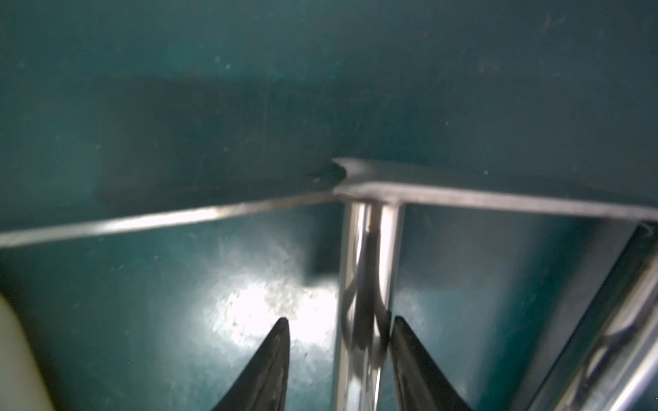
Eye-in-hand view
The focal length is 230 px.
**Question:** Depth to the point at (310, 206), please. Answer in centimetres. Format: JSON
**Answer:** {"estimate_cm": 10.6}

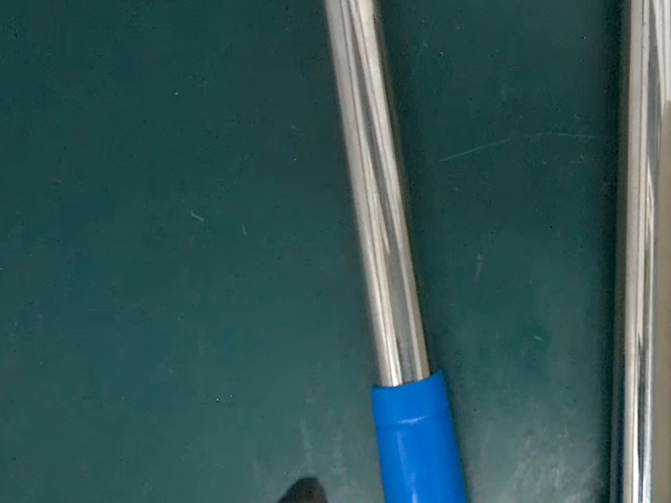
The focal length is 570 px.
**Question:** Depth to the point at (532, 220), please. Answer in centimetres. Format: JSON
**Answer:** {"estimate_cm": 20.8}

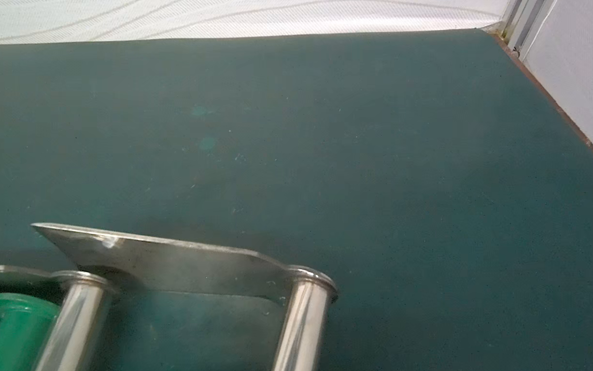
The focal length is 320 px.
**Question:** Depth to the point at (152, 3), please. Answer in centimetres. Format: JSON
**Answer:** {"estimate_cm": 38.1}

